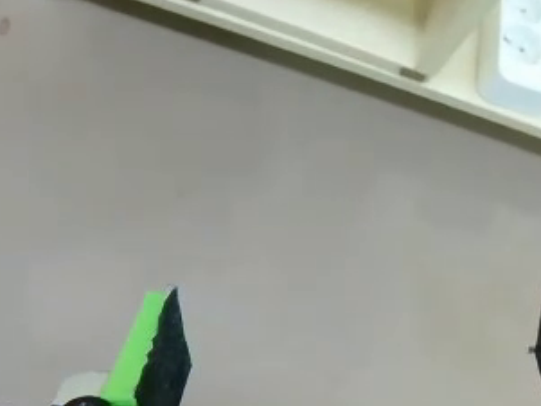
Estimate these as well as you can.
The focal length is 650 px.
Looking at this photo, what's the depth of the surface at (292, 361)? 19.2 inches, roughly.
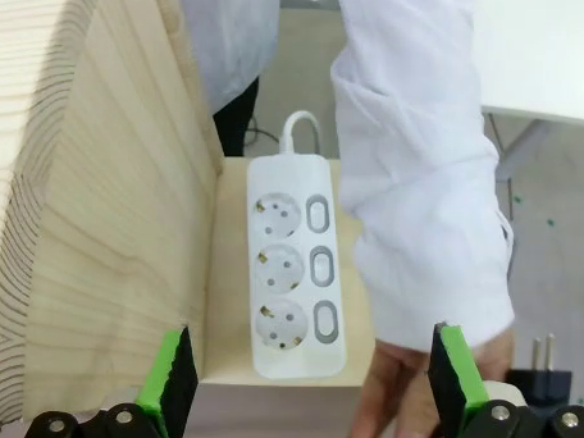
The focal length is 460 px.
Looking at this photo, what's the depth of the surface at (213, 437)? 15.3 inches, roughly.
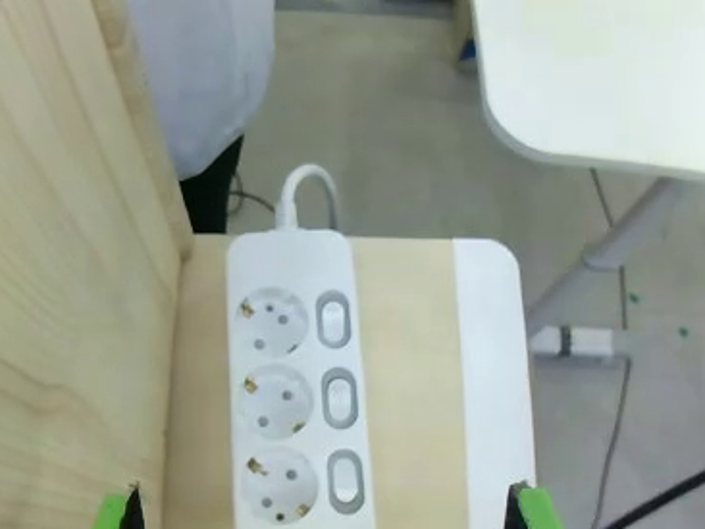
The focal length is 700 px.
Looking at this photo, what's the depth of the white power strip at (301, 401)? 13.6 inches, roughly.
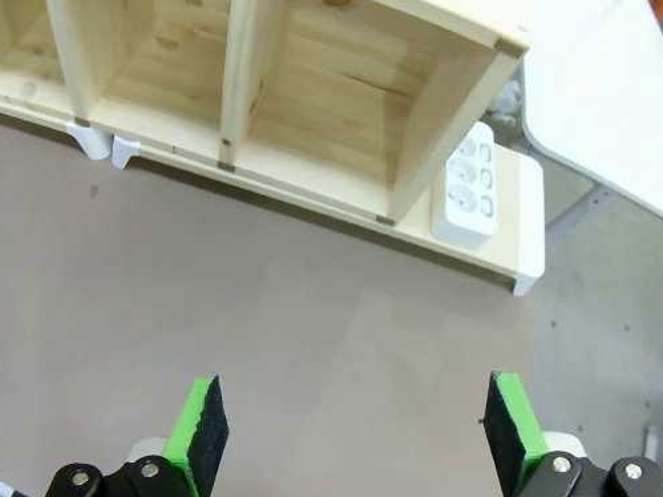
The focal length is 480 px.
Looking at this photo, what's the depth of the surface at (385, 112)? 23.6 inches, roughly.
